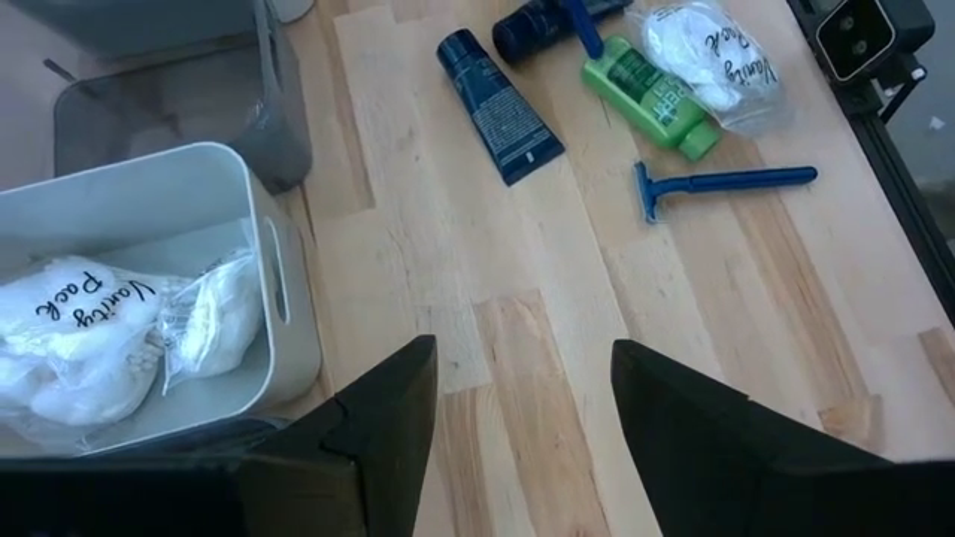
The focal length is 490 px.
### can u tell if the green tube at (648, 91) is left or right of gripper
right

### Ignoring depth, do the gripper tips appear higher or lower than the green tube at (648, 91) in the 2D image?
lower

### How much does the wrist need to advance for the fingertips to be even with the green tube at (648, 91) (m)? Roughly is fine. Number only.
0.23

